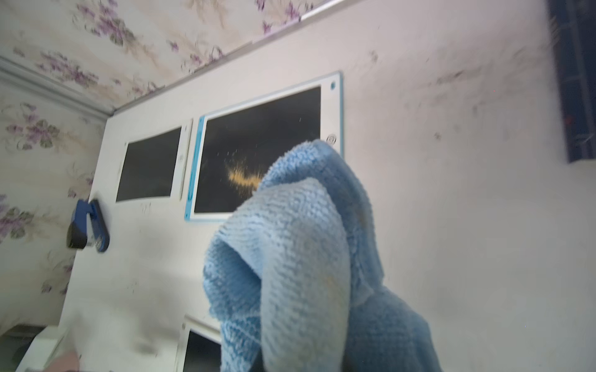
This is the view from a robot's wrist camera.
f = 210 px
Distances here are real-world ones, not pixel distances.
(1) What's the as-the-crow-flies distance from the spot at <201, 23> to the spot at <349, 123>? No need to be exact. Reply in plain English.
Solution: approx 37 cm
(2) What's the as-the-crow-flies distance from the spot at <92, 142> to the spot at <308, 199>? No need to be exact. Reply in plain English.
Solution: approx 84 cm
(3) What's the as-the-crow-flies distance from the spot at <54, 77> to the spot at <469, 225>? No need to be exact. Reply in plain English.
Solution: approx 89 cm
(4) Looking at this photo, is the spot at <469, 225> or the spot at <80, 346> farther from where the picture was taken? Reply in plain English.
Solution: The spot at <80, 346> is further.
(5) Camera distance of the spot at <54, 77>? No need to be exact. Reply in plain English.
Solution: Its depth is about 52 cm.
(6) Which is farther away in this picture, the spot at <92, 142> or the spot at <349, 123>? Reply in plain English.
Solution: I think the spot at <92, 142>.
